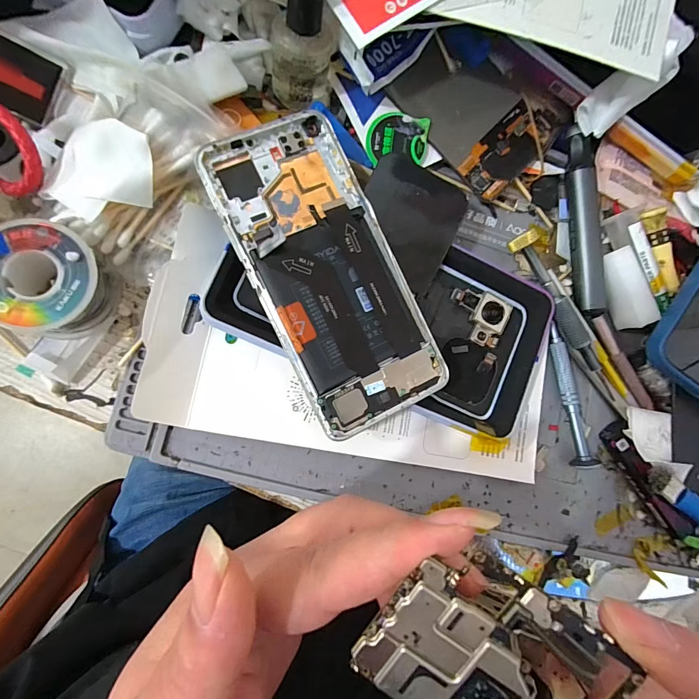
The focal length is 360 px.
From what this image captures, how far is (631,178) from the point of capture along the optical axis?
24.7 cm

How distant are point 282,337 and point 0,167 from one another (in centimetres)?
17.0

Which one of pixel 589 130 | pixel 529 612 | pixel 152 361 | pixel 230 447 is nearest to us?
pixel 529 612

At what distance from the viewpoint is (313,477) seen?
0.208m

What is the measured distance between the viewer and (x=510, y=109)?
0.235 m

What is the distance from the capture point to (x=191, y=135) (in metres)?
0.200

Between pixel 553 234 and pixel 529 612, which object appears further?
pixel 553 234

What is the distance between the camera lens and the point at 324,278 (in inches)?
7.38

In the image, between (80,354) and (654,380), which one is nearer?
(80,354)

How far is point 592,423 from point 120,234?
31.1 cm

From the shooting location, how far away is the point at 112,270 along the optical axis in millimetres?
199

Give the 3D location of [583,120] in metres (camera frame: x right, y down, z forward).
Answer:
(0.150, -0.146, 0.230)

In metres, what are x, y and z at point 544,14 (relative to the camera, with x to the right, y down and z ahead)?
(0.101, -0.173, 0.186)

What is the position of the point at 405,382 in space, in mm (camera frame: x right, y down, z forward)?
(29, 17, 190)

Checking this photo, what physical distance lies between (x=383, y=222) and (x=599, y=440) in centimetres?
20.3

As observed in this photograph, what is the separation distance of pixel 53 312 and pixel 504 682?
22.6 centimetres

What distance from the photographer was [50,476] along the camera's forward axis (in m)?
0.868

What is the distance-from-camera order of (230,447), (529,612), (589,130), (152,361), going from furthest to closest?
(589,130) → (230,447) → (152,361) → (529,612)

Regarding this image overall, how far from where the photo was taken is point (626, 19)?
19.0cm

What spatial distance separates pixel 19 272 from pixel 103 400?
0.074 meters

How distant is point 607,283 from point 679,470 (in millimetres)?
124

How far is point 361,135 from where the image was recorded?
0.223 metres

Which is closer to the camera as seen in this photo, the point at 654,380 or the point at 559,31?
the point at 559,31
